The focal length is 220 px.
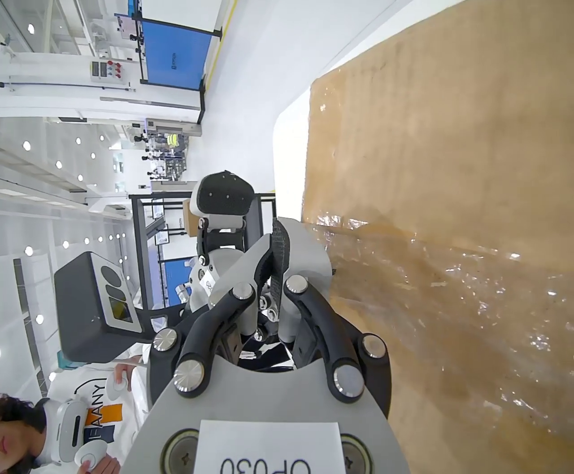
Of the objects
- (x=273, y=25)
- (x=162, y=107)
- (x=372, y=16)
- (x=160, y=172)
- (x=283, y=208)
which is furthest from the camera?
(x=160, y=172)

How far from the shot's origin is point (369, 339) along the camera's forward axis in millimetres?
66

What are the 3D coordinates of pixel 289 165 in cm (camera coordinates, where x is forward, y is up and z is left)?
(48.3, 13.9, -3.3)

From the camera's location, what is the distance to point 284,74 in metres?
1.657

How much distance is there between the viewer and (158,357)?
6.4 cm

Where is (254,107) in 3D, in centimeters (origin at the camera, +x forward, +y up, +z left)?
(216.0, 121.6, 20.6)

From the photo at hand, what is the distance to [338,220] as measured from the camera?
129mm

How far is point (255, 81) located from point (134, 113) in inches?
111.38

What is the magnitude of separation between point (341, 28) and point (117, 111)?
393.2 cm

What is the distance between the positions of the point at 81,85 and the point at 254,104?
286.7 centimetres

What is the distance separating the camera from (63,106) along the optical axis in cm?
303.5

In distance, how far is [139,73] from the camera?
11.157ft

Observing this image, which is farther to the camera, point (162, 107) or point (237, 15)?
point (162, 107)

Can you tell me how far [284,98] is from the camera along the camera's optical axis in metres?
1.690

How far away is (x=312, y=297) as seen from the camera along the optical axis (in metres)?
0.076

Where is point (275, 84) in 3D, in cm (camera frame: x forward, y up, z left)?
(177.3, 119.6, -0.8)

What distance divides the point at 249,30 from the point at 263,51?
442 millimetres

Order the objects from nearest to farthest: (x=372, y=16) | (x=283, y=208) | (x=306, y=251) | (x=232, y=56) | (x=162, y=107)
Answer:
(x=306, y=251) → (x=283, y=208) → (x=372, y=16) → (x=232, y=56) → (x=162, y=107)

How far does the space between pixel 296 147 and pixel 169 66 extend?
4.068 meters

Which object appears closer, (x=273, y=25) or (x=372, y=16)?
(x=372, y=16)

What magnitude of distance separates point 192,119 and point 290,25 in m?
3.267

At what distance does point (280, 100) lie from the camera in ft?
5.704

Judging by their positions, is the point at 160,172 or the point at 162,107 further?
the point at 160,172
